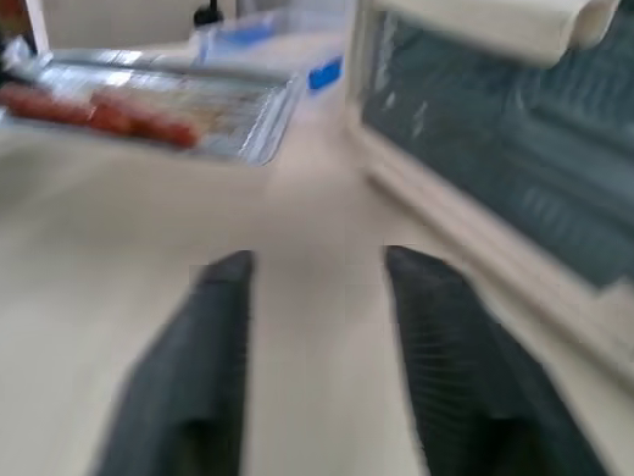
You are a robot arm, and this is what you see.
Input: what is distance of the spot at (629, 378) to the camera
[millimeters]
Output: ~249 mm
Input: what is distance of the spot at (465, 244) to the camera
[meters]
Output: ~0.332 m
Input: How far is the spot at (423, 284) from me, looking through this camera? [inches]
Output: ~3.1 in
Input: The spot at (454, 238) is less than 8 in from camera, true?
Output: no
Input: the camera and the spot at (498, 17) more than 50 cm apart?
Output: no
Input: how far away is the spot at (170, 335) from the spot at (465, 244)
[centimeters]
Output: ~28.9 cm
